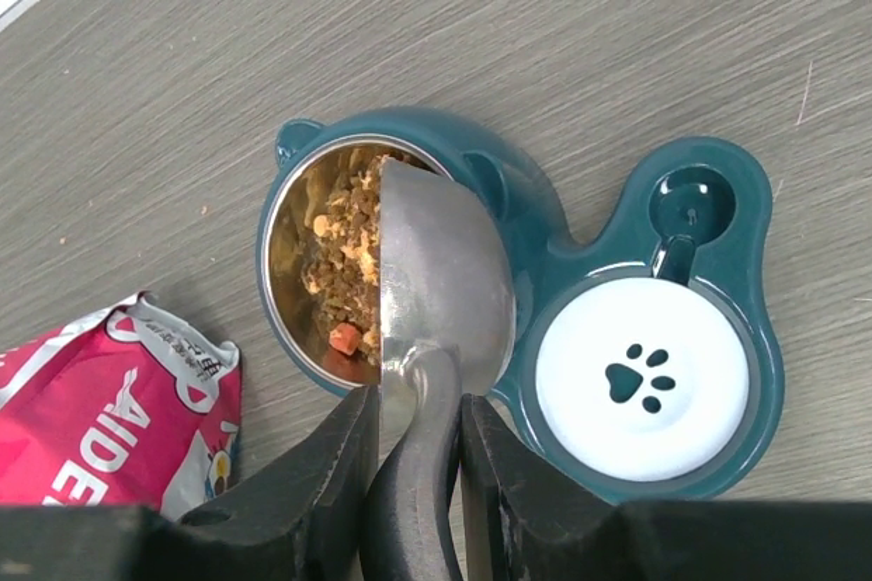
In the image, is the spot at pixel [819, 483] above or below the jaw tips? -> Below.
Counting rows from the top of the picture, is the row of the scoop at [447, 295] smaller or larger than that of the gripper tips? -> Smaller.
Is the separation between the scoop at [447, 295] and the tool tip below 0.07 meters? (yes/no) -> Yes.
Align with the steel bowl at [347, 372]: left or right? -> left
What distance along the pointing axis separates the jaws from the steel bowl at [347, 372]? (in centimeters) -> 9.3
